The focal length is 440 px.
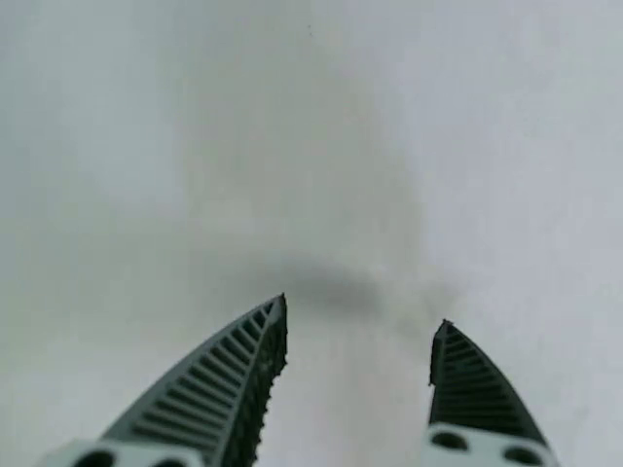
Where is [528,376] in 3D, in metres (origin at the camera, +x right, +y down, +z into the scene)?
(0.072, 0.047, 0.141)

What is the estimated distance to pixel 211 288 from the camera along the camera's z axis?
150 mm

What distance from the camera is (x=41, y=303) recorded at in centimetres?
16.0

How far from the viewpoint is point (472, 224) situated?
137 millimetres

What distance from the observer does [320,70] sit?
135 millimetres

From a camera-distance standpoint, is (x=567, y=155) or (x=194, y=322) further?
(x=194, y=322)

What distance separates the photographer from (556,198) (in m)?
0.133

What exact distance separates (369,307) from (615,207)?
79mm

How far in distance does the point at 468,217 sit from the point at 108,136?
119mm

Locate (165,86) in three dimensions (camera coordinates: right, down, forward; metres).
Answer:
(-0.043, -0.045, 0.142)

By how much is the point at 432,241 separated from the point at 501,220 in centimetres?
2.2

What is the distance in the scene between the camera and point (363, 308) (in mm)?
144

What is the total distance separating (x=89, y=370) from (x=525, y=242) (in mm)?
155

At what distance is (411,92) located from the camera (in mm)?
133

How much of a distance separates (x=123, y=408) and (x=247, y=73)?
126 mm

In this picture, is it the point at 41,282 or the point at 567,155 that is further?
the point at 41,282

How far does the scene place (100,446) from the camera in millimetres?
74

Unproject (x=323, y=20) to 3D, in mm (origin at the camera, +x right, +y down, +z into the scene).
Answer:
(7, -62, 132)

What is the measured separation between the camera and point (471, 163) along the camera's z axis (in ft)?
0.442

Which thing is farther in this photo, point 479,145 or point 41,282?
point 41,282

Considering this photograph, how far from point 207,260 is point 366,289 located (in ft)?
0.176
